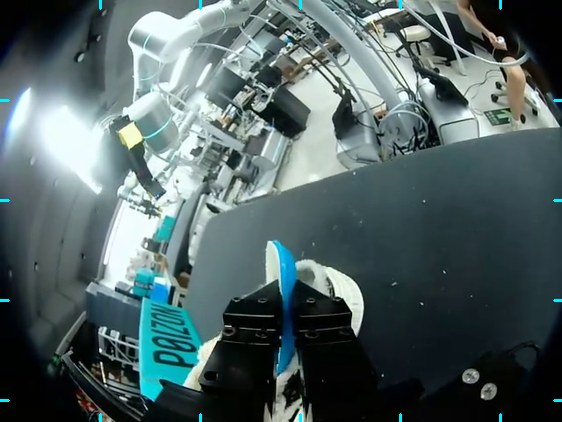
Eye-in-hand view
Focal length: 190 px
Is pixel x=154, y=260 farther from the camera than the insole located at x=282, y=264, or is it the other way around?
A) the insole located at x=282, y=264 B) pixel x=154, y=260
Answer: B
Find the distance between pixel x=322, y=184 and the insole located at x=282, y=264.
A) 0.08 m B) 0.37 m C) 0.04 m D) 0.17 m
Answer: D
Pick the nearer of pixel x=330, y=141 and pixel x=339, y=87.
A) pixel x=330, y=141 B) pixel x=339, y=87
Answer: B
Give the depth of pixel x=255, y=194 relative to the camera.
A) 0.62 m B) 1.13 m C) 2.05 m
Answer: C
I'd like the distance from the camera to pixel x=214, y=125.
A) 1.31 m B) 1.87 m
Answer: B
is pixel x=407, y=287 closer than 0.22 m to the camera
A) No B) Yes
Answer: B
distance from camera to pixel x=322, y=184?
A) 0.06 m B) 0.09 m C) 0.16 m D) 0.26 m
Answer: D
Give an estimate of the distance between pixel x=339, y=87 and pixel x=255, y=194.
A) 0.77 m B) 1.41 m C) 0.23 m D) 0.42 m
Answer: B
